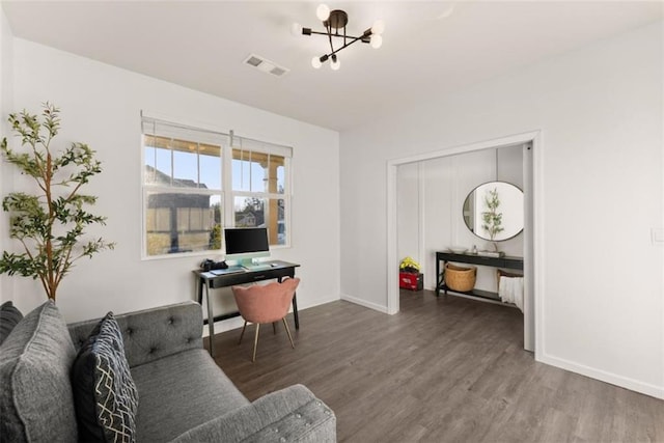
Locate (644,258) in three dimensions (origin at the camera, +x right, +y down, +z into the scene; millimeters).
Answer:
(2376, 284, 2191)

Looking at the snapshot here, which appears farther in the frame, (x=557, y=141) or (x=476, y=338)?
(x=476, y=338)

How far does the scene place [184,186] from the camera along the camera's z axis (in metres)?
3.25

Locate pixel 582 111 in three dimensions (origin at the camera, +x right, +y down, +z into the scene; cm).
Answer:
(212, -93, 244)

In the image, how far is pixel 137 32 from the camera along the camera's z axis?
2.25 m

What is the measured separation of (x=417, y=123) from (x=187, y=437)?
12.1ft

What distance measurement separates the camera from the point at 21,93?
2.36 m

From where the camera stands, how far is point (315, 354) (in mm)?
2820

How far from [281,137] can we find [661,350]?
4.24 metres

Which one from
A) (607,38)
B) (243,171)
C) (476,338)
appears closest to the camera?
(607,38)

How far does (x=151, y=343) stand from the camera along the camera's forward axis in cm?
178

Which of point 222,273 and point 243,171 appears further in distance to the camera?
point 243,171

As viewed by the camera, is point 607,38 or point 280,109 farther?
point 280,109

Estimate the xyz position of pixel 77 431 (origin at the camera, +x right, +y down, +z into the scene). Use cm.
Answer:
(-83, 69, 94)

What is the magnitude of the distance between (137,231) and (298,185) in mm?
2054

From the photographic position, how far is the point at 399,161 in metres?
3.87

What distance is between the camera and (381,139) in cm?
411

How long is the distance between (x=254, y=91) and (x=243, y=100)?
29 cm

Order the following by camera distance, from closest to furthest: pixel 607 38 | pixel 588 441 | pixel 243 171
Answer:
pixel 588 441 < pixel 607 38 < pixel 243 171

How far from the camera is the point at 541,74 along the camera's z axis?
265 cm

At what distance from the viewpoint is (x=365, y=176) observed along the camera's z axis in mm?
4324

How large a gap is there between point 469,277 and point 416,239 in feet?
3.76

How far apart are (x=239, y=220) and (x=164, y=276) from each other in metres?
1.05
